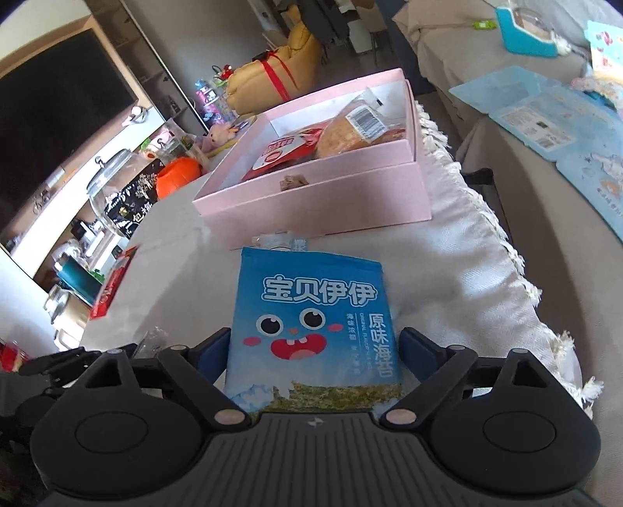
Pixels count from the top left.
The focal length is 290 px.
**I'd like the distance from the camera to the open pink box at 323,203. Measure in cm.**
20.6cm

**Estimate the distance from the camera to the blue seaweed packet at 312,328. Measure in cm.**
12.5cm

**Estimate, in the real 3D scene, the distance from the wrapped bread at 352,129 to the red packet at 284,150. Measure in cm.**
8.2cm

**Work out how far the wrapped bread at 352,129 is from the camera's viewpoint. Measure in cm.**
22.8cm

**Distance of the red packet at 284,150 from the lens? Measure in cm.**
28.1cm

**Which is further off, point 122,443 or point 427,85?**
point 427,85

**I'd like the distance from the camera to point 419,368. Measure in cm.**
10.5cm

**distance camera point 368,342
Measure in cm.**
12.3cm

